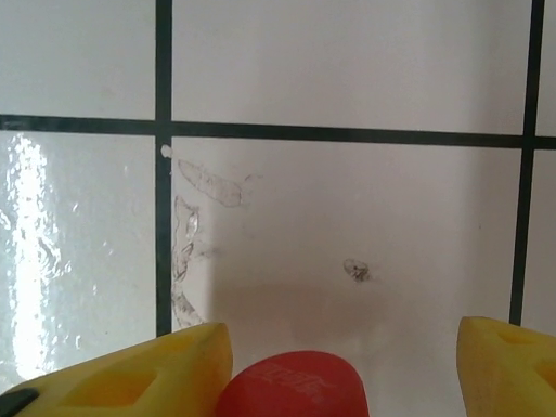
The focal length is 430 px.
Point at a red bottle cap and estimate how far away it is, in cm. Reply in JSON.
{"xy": [292, 395], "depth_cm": 7.9}
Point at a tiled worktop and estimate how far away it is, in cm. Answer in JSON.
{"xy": [344, 27], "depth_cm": 11.2}
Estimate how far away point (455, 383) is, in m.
0.126
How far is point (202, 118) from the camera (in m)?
0.108
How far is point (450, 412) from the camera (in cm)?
12.7
